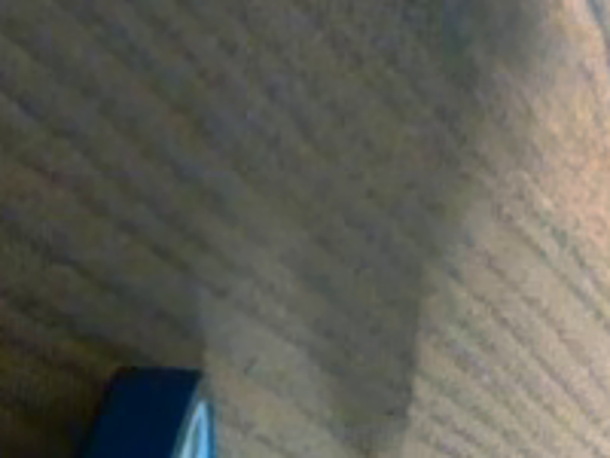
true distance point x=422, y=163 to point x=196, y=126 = 3 cm
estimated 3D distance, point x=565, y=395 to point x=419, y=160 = 5 cm
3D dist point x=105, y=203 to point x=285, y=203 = 2 cm
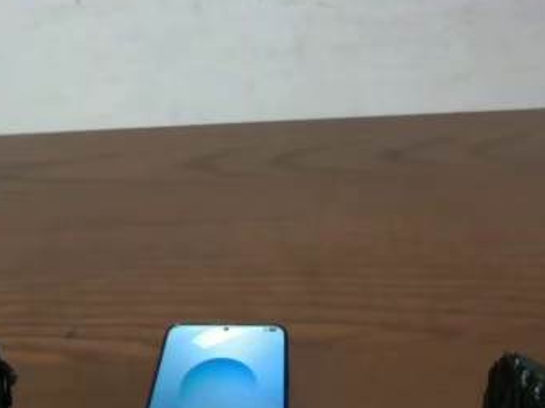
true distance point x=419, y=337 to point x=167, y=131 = 38 cm
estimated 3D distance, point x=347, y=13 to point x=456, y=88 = 16 cm
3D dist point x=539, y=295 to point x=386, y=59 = 33 cm
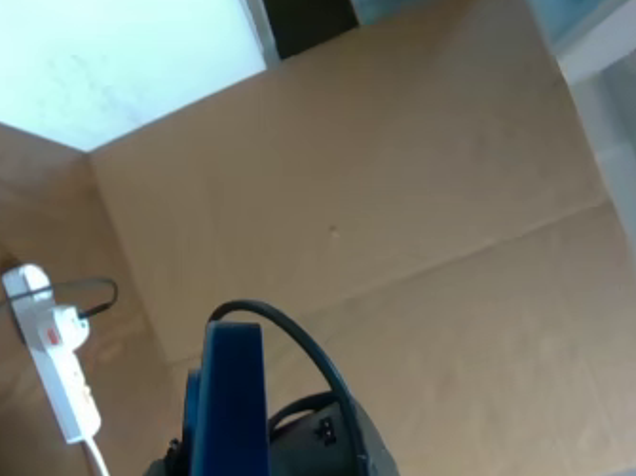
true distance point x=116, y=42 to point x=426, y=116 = 51 cm
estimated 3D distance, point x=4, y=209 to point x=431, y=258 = 65 cm
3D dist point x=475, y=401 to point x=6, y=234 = 75 cm
